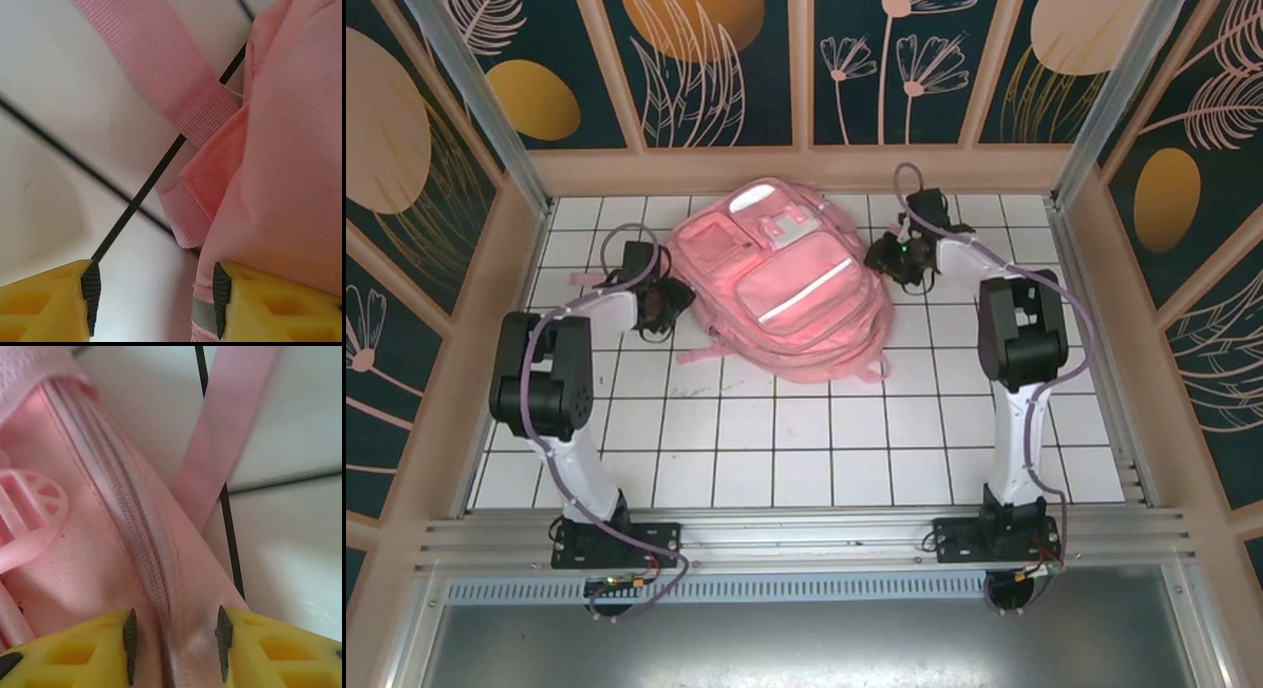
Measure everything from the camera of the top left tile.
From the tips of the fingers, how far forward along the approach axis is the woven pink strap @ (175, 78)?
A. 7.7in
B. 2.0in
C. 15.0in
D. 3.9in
B. 2.0in

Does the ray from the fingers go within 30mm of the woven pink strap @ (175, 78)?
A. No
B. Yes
A. No

